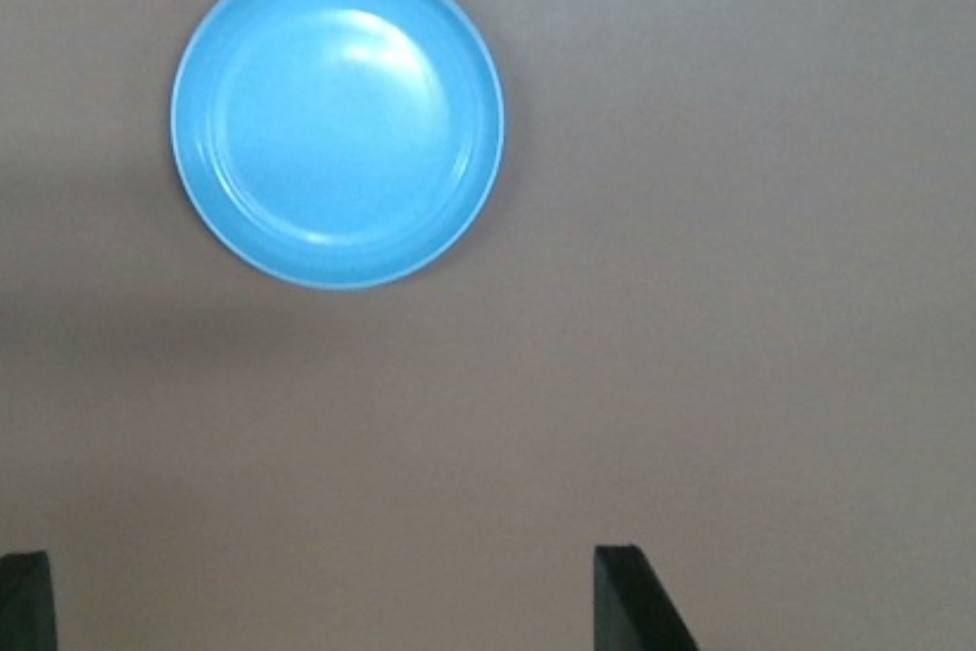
Q: up or down in the picture so the gripper points at the blue plate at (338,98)
A: up
Q: Project the fingertip-to-blue plate vector onto the approach axis: how long is it (centimetres)? Round it.
A: 41 cm
